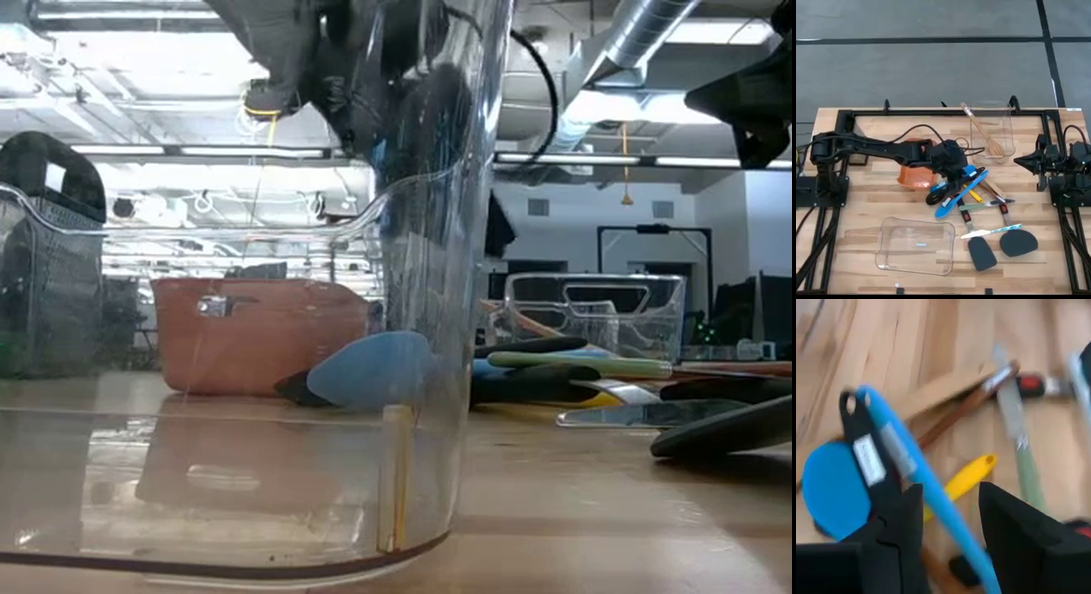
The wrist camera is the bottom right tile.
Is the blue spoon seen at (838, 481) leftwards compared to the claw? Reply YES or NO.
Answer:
YES
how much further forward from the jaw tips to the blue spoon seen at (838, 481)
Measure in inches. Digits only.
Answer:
2.6
